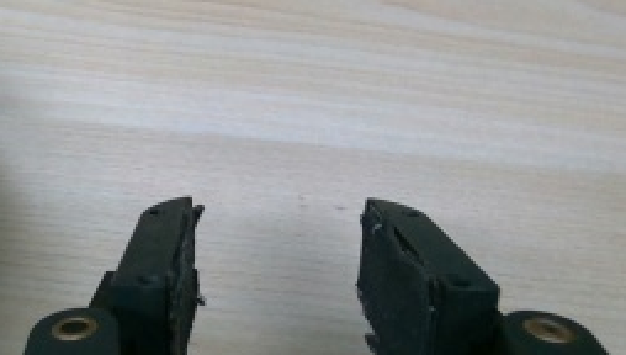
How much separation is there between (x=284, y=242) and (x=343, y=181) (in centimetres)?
2.4

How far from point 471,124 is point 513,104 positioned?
1.4 centimetres

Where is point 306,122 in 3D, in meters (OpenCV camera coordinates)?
(-0.002, -0.015, 0.154)

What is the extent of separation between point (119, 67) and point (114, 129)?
21 millimetres

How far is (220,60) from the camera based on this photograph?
0.526 feet

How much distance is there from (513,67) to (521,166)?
32 mm

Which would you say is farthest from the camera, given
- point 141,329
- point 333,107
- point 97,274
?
point 333,107

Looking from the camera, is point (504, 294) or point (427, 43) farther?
point (427, 43)

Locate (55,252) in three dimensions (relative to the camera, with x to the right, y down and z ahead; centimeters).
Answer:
(-6.7, 2.0, 13.1)

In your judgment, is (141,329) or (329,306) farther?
(329,306)

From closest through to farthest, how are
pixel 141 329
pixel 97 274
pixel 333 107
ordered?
pixel 141 329
pixel 97 274
pixel 333 107

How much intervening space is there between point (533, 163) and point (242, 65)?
3.34 inches

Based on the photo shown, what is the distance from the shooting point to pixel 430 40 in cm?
16.9

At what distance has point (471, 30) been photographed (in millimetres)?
171

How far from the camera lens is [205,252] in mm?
135

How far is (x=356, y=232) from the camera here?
14.1cm

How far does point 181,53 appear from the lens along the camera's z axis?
0.161m

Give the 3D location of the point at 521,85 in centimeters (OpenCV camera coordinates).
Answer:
(5.8, -2.6, 16.4)

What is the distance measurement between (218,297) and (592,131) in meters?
0.111

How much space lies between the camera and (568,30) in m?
0.174

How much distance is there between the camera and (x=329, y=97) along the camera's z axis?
0.158 meters

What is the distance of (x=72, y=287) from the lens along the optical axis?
0.128 metres
